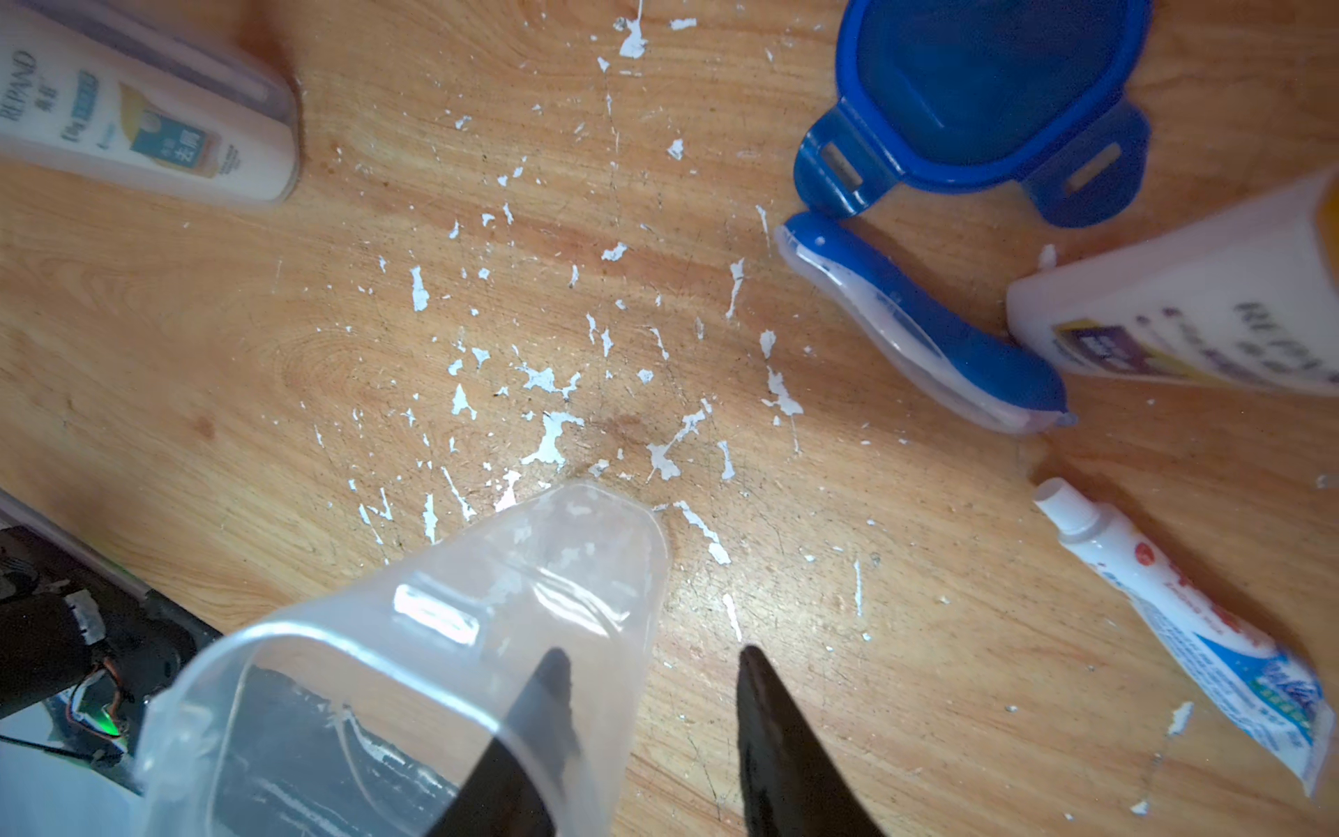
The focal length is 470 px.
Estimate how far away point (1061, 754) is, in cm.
16.6
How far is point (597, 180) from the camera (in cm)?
19.6
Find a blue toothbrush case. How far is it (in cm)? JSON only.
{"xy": [921, 334], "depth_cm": 15.4}
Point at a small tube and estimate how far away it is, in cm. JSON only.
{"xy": [1190, 623], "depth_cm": 13.8}
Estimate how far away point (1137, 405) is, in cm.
15.2
